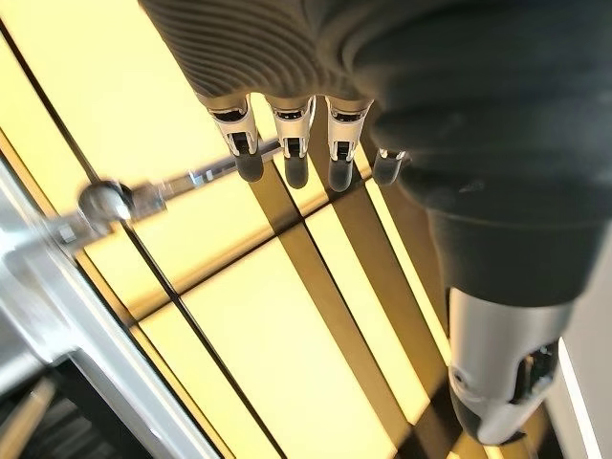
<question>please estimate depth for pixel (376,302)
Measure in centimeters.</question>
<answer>82.1 centimeters, roughly.</answer>
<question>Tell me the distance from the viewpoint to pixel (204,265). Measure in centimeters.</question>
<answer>About 59.1 centimeters.</answer>
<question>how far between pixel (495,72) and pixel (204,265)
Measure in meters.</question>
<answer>My estimate is 0.600 meters.</answer>
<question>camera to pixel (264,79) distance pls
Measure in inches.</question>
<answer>3.1 inches from the camera.</answer>
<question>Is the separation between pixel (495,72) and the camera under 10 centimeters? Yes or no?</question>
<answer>yes</answer>
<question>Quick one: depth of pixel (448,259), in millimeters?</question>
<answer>The depth is 69 millimeters.</answer>
